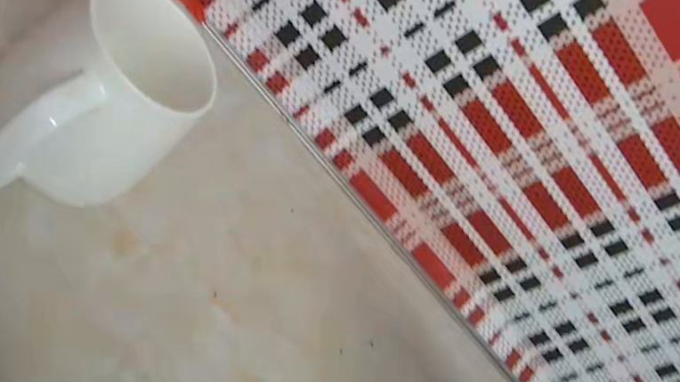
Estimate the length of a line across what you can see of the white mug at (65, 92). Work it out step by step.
Physical size: about 8.5 cm
Endpoints: (17, 44), (146, 172)
Size in pixels = sqrt((146 - 17)^2 + (172 - 44)^2) = 182 px
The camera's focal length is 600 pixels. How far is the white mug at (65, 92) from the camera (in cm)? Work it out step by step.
Depth = focal length * physical size / size in pixels = 600 * 8.5 / 182 = 28.0 cm
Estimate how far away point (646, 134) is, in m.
0.583
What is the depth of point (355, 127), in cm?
63.9
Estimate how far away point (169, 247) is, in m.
0.366
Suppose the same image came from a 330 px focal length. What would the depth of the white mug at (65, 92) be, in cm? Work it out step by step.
Depth = focal length * physical size / size in pixels = 330 * 8.5 / 182 = 15.4 cm
